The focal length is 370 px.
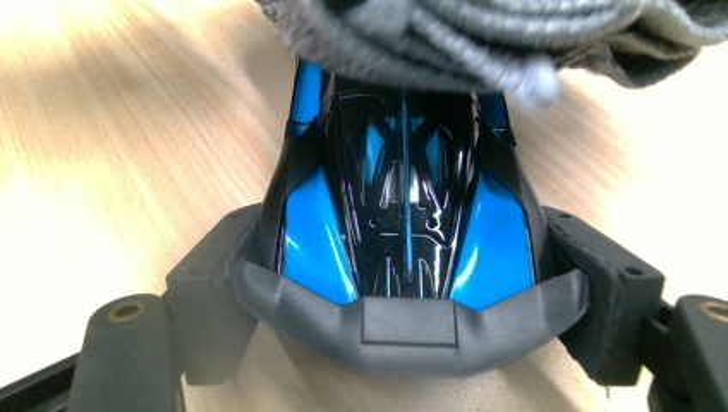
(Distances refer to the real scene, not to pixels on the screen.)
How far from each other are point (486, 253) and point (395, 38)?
4.3 centimetres

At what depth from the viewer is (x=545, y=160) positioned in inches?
4.97

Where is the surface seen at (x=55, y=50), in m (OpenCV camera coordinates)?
(-0.130, -0.066, 0.157)

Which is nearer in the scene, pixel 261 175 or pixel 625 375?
pixel 625 375

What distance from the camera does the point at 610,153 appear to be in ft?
0.419

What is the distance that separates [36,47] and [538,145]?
0.207m

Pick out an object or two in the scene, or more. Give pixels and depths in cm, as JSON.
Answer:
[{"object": "cloth", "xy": [464, 33], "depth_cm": 6.9}]

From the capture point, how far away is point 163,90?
144mm

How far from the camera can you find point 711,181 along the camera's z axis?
0.122 m

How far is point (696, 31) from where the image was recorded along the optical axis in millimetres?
75

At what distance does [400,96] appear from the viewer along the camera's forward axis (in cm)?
8.3

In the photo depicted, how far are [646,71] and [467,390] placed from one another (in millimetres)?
90

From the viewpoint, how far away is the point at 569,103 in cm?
14.0

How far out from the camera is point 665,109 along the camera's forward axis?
138 millimetres

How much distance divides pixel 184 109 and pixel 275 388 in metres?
0.104

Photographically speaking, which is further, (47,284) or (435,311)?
(47,284)

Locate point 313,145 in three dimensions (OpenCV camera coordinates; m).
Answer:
(-0.011, -0.013, 0.083)

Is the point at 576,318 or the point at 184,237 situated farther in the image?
the point at 184,237
